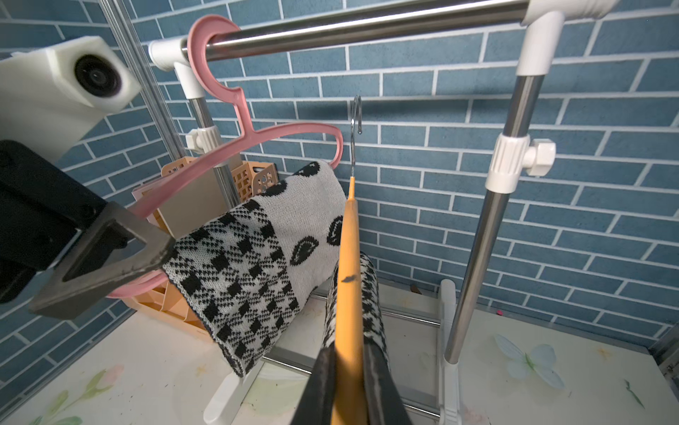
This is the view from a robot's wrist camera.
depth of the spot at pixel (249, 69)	50.2 centimeters
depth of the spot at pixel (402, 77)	40.2 centimeters
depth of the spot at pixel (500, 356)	47.0 centimeters
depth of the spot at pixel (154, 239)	13.7 centimeters
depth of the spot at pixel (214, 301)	28.4 centimeters
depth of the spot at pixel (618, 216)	38.7 centimeters
